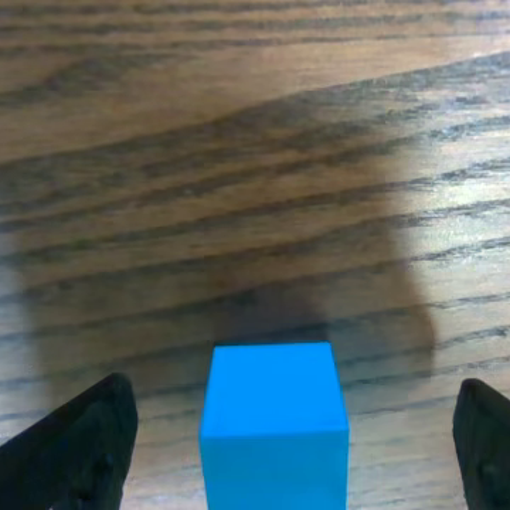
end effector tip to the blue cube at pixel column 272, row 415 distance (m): 0.024
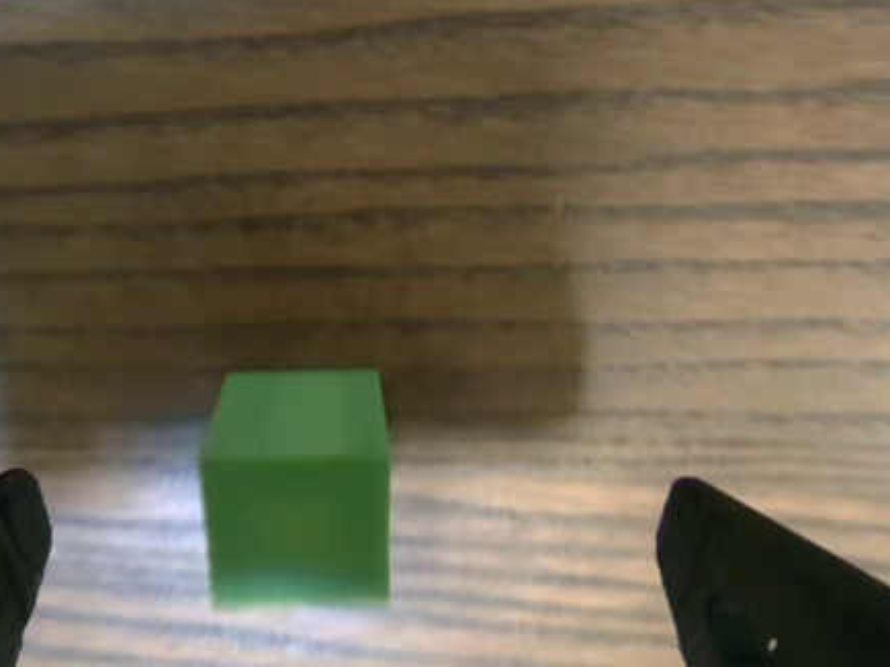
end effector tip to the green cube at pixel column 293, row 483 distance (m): 0.011
